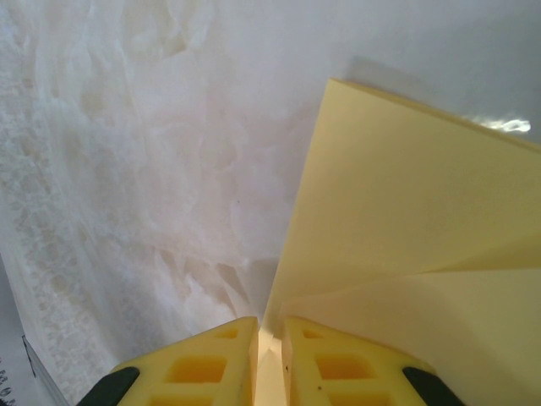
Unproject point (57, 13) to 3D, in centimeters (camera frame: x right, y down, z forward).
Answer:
(-9.1, -8.2, 14.0)

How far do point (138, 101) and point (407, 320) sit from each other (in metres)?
0.106

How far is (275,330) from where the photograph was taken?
93 millimetres

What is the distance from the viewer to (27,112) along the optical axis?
204 millimetres

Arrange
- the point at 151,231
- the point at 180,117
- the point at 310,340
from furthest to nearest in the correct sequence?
1. the point at 151,231
2. the point at 180,117
3. the point at 310,340

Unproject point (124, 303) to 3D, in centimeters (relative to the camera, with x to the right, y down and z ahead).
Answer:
(-7.7, 5.1, 17.4)

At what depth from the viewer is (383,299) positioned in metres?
0.068

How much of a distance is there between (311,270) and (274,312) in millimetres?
21

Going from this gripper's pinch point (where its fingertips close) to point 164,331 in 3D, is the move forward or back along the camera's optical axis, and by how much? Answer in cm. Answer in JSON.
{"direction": "forward", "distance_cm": 5.5}

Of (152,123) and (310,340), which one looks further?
(152,123)

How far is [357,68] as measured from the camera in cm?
6.1

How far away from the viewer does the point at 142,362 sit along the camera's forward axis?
0.066 metres

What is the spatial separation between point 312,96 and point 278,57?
0.012 meters

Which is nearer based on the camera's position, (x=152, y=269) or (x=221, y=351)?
(x=221, y=351)

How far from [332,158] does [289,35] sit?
0.089 feet

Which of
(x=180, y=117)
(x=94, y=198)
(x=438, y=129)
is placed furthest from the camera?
(x=94, y=198)

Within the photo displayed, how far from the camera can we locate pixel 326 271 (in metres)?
0.076

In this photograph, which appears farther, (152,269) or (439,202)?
(152,269)

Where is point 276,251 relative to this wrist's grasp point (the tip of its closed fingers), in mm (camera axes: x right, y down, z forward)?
(1, -23, -6)

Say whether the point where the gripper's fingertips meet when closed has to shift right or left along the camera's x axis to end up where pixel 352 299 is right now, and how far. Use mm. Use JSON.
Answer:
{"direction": "right", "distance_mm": 17}

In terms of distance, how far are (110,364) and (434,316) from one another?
23.0cm

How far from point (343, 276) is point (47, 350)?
448 mm

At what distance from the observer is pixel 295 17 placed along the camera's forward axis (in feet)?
0.220

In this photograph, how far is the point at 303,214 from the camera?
77 millimetres

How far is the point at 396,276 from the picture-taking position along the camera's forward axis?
0.064m

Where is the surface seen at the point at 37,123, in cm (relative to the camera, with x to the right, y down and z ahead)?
(-13.9, -4.9, 19.6)

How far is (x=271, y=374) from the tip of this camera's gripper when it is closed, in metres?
0.015
